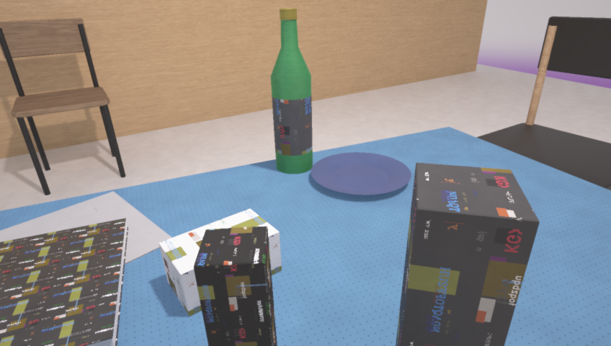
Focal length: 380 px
Between the spot at (186, 277) and the spot at (73, 212), the one closer to the camera is the spot at (186, 277).
The depth at the bottle at (292, 101) is 0.686 meters.
Of the spot at (456, 317) and the spot at (294, 27), the more distant from the viewpoint is the spot at (294, 27).
The plate at (361, 173) and the spot at (276, 288) differ in depth, and the closer of them is the spot at (276, 288).
Weighing the spot at (209, 331) against the spot at (365, 132) for camera distance, the nearer is the spot at (209, 331).
In the real scene, the plate at (361, 173) and the spot at (276, 288) are separated by 0.343 meters, point to point.
